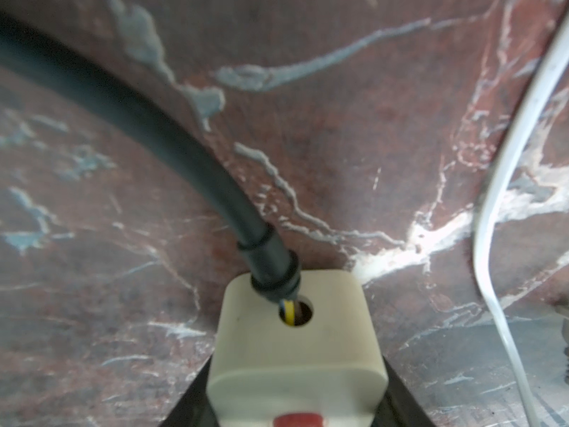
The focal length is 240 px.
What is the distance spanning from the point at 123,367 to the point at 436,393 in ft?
0.65

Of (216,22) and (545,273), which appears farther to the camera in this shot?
(545,273)

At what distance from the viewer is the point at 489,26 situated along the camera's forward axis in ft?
0.17

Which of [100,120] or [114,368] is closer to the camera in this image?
[100,120]

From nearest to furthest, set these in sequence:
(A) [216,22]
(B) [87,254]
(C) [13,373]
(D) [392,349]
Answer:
(A) [216,22]
(B) [87,254]
(C) [13,373]
(D) [392,349]

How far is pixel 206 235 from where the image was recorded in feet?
0.23

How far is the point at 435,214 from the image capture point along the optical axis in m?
0.08

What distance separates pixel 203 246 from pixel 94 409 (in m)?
0.10

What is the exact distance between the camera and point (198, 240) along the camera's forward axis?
0.233 feet

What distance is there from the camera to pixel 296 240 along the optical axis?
76 millimetres

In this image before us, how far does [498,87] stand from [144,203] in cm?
9.6

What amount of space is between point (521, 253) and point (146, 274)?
5.71 inches

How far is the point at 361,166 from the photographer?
6.6 centimetres

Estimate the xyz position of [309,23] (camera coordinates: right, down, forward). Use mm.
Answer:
(5, -36, 48)

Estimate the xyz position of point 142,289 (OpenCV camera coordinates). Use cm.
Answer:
(-4.5, 2.3, 7.8)

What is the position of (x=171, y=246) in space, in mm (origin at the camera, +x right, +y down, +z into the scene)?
(-32, 9, 71)

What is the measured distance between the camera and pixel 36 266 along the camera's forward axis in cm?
6.8

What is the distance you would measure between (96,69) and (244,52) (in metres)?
0.03

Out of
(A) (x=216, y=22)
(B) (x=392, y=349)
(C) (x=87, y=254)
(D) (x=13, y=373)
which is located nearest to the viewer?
(A) (x=216, y=22)

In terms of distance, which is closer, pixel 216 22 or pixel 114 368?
pixel 216 22

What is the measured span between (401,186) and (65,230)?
0.304ft

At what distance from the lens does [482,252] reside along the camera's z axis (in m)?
0.09

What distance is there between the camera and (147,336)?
89 millimetres
